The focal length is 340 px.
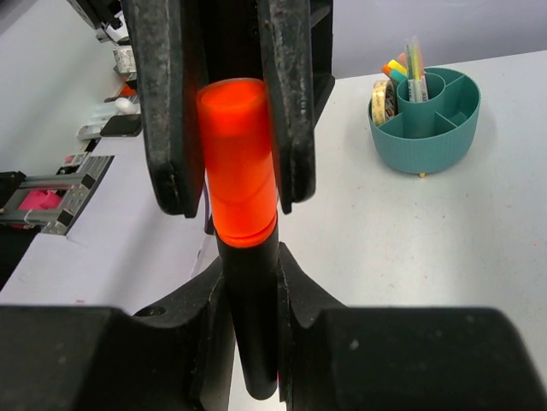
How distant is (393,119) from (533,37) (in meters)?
0.360

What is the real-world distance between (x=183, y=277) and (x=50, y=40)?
234.3 cm

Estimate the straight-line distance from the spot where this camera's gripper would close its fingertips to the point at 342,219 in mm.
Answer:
397

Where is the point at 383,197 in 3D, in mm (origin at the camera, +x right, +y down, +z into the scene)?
(172, -21, 526)

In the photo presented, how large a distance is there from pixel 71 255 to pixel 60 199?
203mm

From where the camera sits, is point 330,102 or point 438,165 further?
point 330,102

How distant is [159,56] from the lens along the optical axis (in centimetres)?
5.7

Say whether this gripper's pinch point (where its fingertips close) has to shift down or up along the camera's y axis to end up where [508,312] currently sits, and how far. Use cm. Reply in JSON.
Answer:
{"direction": "down", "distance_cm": 10.1}

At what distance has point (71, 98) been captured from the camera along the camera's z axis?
229.9 centimetres

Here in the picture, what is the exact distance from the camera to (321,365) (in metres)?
0.037

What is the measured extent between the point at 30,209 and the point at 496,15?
1.110 m

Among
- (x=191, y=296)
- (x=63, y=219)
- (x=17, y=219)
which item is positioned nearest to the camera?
(x=191, y=296)

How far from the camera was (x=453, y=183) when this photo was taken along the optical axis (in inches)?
19.50

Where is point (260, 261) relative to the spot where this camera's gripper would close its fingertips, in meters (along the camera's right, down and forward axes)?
(0.003, -0.003, -0.059)

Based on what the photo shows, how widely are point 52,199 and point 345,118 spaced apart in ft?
2.450

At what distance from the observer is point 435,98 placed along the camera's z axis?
1.449 ft

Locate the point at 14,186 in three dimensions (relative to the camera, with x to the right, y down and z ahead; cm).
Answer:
(-73.2, -6.9, 93.3)

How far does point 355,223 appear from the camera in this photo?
1.701 feet

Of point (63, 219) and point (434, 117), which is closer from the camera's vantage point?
point (434, 117)

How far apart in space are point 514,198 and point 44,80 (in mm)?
2597

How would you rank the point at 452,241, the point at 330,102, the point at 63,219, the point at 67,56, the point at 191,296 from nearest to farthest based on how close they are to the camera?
the point at 191,296, the point at 452,241, the point at 330,102, the point at 63,219, the point at 67,56

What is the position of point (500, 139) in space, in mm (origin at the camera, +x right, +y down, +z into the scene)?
(348, -109, 508)

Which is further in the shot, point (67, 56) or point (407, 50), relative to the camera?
point (67, 56)

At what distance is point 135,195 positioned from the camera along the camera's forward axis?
76.1 cm

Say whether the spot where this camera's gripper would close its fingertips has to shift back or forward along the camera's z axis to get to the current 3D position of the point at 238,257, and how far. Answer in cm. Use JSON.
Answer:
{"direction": "back", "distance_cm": 6.0}

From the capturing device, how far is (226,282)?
9.7 cm

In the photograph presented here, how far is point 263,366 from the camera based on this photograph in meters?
0.113
